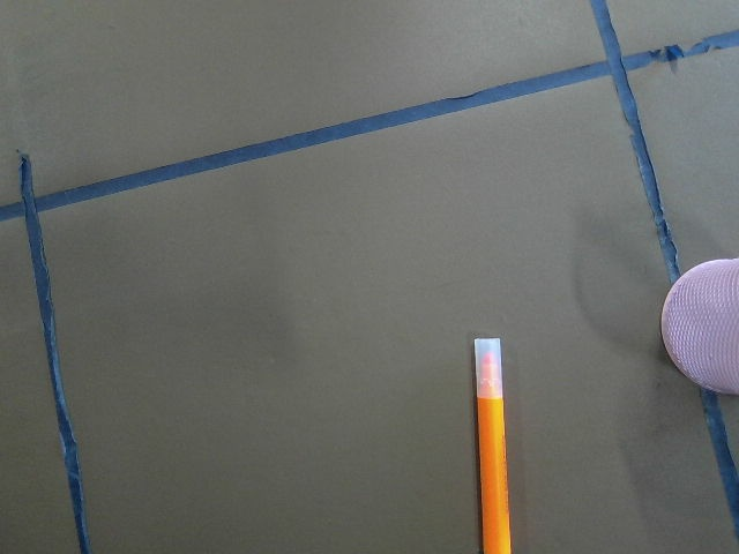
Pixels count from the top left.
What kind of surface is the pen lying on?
A flat, plain grey-brown surface
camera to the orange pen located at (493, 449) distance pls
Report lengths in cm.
About 32.8 centimeters
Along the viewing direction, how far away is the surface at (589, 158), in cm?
About 34.5 centimeters
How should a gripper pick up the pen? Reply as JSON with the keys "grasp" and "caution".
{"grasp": "Close the fingers across the narrow width of the barrel", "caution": "Avoid pulling on the cap, as it may come off"}
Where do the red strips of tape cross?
The tape is blue, not red; strips cross at the upper left and upper right.
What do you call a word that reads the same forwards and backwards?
A palindrome
